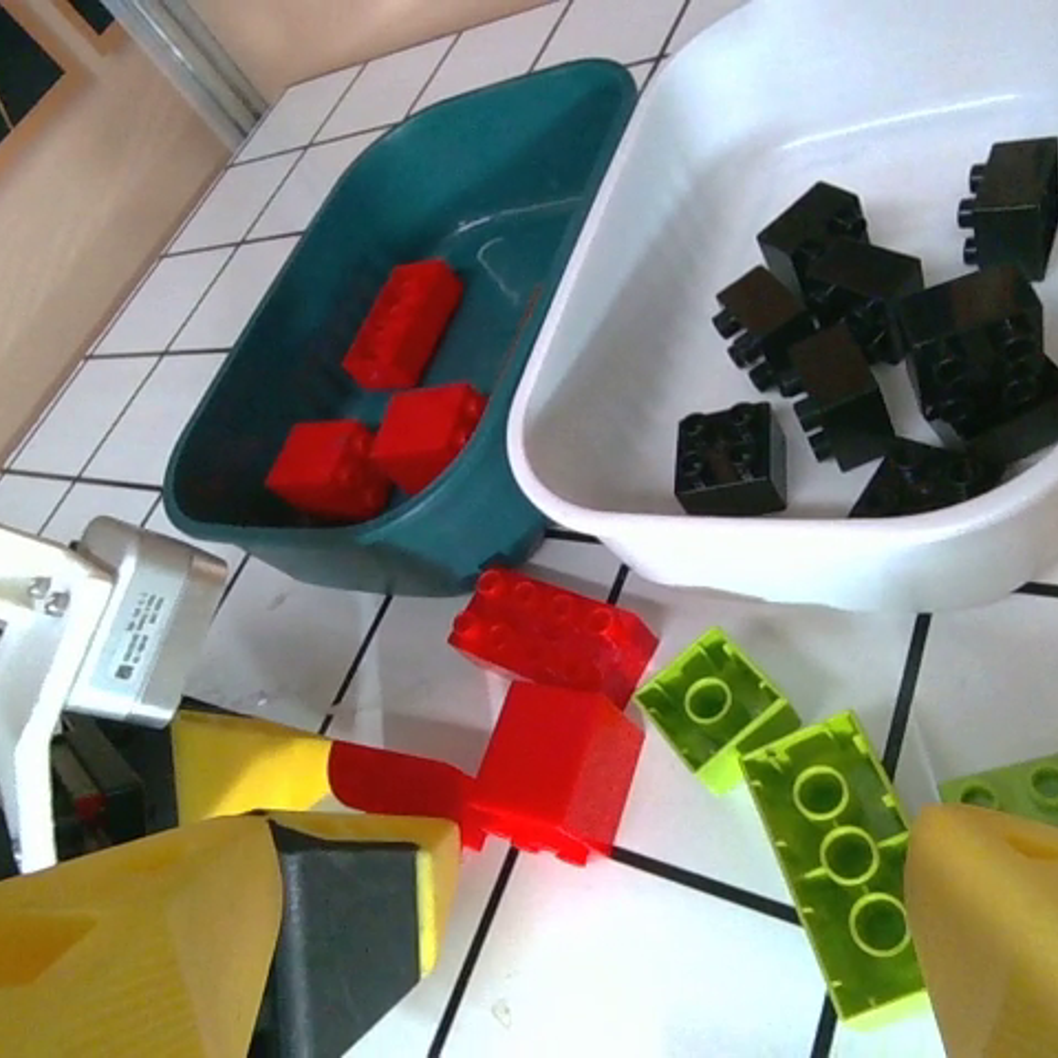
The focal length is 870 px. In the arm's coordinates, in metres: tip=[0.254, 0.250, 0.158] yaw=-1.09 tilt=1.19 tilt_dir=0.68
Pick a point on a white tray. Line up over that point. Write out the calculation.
White tray: at (873, 98)
Going straight down, the gripper lands at: (855, 1033)
Offset right in the image: about 0.078 m
Offset up in the image: about 0.319 m
Image right, in the arm's axes = (cos(yaw), sin(yaw)) = (cos(-1.09), sin(-1.09)) = (0.462, -0.887)
Image up, in the arm's axes = (-sin(yaw), cos(yaw)) = (0.887, 0.462)
Move = offset right * image right + offset up * image up = 0.078 * (0.462, -0.887) + 0.319 * (0.887, 0.462) = (0.319, 0.078) m
New position = tip + move = (0.254, 0.250) + (0.319, 0.078) = (0.573, 0.328) m
Length of the move = sqrt(0.319^2 + 0.078^2) = 0.328 m
Lined up already (within 0.02 m)? 0.328 >= 0.02, so no
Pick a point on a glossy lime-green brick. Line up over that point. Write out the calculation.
Glossy lime-green brick: at (713, 704)
Going straight down, the gripper lands at: (855, 1033)
Offset right in the image: about -0.023 m
Offset up in the image: about 0.084 m
Image right, in the arm's axes = (cos(yaw), sin(yaw)) = (cos(-1.09), sin(-1.09)) = (0.462, -0.887)
Image up, in the arm's axes = (-sin(yaw), cos(yaw)) = (0.887, 0.462)
Move = offset right * image right + offset up * image up = -0.023 * (0.462, -0.887) + 0.084 * (0.887, 0.462) = (0.064, 0.059) m
New position = tip + move = (0.254, 0.250) + (0.064, 0.059) = (0.318, 0.309) m
Length of the move = sqrt(0.064^2 + 0.059^2) = 0.087 m
Lined up already (within 0.02 m)? 0.087 >= 0.02, so no
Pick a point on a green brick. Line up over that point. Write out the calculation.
Green brick: at (1045, 787)
Going straight down, the gripper lands at: (855, 1033)
Offset right in the image: about 0.051 m
Offset up in the image: about 0.048 m
Image right, in the arm's axes = (cos(yaw), sin(yaw)) = (cos(-1.09), sin(-1.09)) = (0.462, -0.887)
Image up, in the arm's axes = (-sin(yaw), cos(yaw)) = (0.887, 0.462)
Move = offset right * image right + offset up * image up = 0.051 * (0.462, -0.887) + 0.048 * (0.887, 0.462) = (0.066, -0.023) m
New position = tip + move = (0.254, 0.250) + (0.066, -0.023) = (0.320, 0.227) m
Length of the move = sqrt(0.066^2 + (-0.023)^2) = 0.070 m
Lined up already (within 0.02 m)? 0.070 >= 0.02, so no
